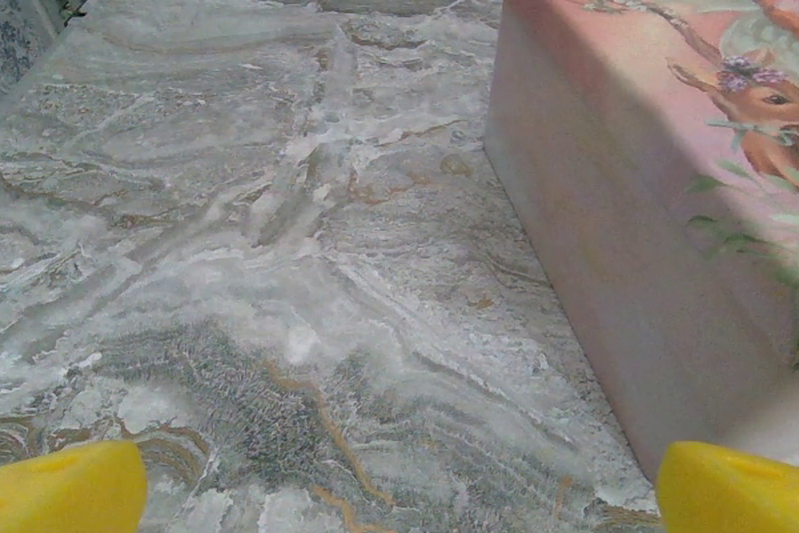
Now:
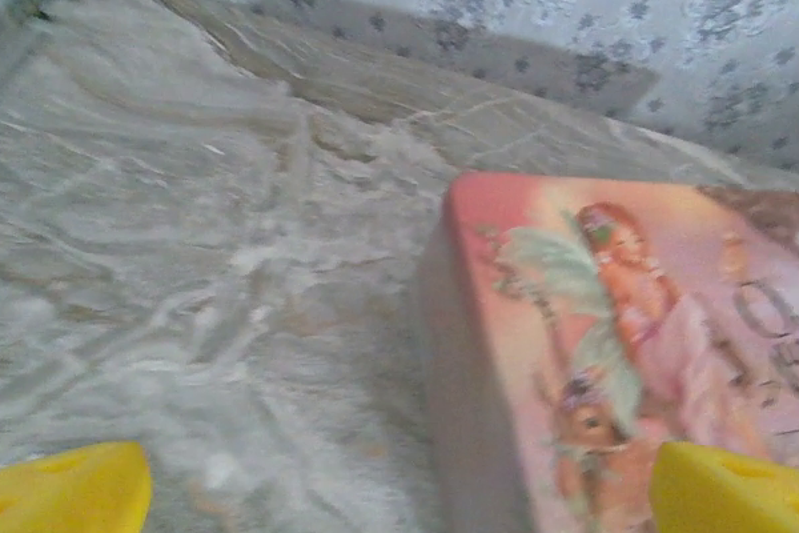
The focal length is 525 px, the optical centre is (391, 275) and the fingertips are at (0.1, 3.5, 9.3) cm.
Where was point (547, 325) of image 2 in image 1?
[673, 25]
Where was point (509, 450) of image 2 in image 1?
[662, 142]
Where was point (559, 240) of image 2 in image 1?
out of view
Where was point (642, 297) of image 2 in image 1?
out of view
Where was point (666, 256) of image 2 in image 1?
out of view
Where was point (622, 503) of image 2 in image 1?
out of view
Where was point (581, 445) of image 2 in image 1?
[770, 122]
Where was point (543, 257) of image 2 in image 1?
out of view
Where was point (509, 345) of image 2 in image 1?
[626, 48]
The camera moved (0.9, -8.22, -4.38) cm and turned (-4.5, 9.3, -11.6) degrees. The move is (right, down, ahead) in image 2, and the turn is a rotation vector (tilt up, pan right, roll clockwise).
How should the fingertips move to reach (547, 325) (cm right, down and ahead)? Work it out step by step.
Same point in image 1: (673, 25)
Lens distortion: small
Without the rotation = (673, 25) rotated by (4.5, -9.3, 11.6) degrees = (625, 46)
Parallax in y = 46 − 325 = -279 px
Pixels from centre = 46 − 275 = -229 px
Depth = (focal length × move down − pixels from centre × move ahead) ÷ parallax = (525 × (-8.22) − (-229) × (-4.38)) ÷ (-279) = (-4315.5 − 1003.02) ÷ (-279) = -5318.52 ÷ (-279) = 19.1 cm
Right of the camera = (x − centre x) × depth ÷ focal length = (547 − 391) × 19.1 ÷ 525 = 5.7 cm
Down from the camera = (y − centre y) × depth ÷ focal length = (325 − 275) × 19.1 ÷ 525 = 1.8 cm
From the fingertips = (right, down, depth) − fingertips = (5.7, 1.8, 19.1) − (0.1, 3.5, 9.3) = (5.6, -1.7, 9.8) cm
Between the fingers? no
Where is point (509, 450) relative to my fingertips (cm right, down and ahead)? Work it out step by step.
Same point in image 1: (662, 142)
Lens distortion: small
Without the rotation = (662, 142) rotated by (4.5, -9.3, 11.6) degrees = (589, 155)
Parallax in y = 155 − 450 = -295 px
Pixels from centre = 155 − 275 = -120 px
Depth = (focal length × move down − pixels from centre × move ahead) ÷ parallax = (525 × (-8.22) − (-120) × (-4.38)) ÷ (-295) = (-4315.5 − 525.6) ÷ (-295) = -4841.1 ÷ (-295) = 16.4 cm
Right of the camera = (x − centre x) × depth ÷ focal length = (509 − 391) × 16.4 ÷ 525 = 3.7 cm
Down from the camera = (y − centre y) × depth ÷ focal length = (450 − 275) × 16.4 ÷ 525 = 5.5 cm
From the fingertips = (right, down, depth) − fingertips = (3.7, 5.5, 16.4) − (0.1, 3.5, 9.3) = (3.6, 2.0, 7.1) cm
Between the fingers? no
